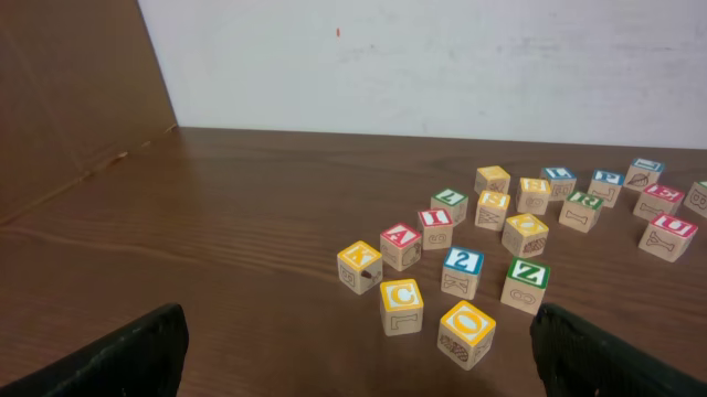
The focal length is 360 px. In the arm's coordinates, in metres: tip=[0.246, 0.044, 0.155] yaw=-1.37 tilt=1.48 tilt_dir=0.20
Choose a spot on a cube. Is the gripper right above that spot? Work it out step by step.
Cube: at (467, 326)
Spot straight below the gripper: below the picture
Offset right in the picture ≈ 0.075 m
Offset up in the picture ≈ 0.104 m
Picture right, in the arm's axes = (cos(yaw), sin(yaw)) = (cos(-1.37), sin(-1.37)) = (0.199, -0.980)
Picture up, in the arm's axes = (-sin(yaw), cos(yaw)) = (0.980, 0.199)
Move = offset right * picture right + offset up * picture up = 0.075 * (0.199, -0.980) + 0.104 * (0.980, 0.199) = (0.117, -0.053) m
New position = tip + move = (0.246, 0.044) + (0.117, -0.053) = (0.363, -0.009) m
Length of the move = sqrt(0.117^2 + (-0.053)^2) = 0.128 m
Lined up (within 0.02 m)? 0.128 >= 0.02, so no
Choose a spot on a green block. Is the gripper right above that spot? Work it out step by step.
Green block: at (528, 271)
Spot straight below the gripper: below the picture
Offset right in the picture ≈ 0.138 m
Offset up in the picture ≈ 0.156 m
Picture right, in the arm's axes = (cos(yaw), sin(yaw)) = (cos(-1.37), sin(-1.37)) = (0.199, -0.980)
Picture up, in the arm's axes = (-sin(yaw), cos(yaw)) = (0.980, 0.199)
Move = offset right * picture right + offset up * picture up = 0.138 * (0.199, -0.980) + 0.156 * (0.980, 0.199) = (0.180, -0.104) m
New position = tip + move = (0.246, 0.044) + (0.180, -0.104) = (0.426, -0.060) m
Length of the move = sqrt(0.180^2 + (-0.104)^2) = 0.208 m
Lined up (within 0.02 m)? 0.208 >= 0.02, so no
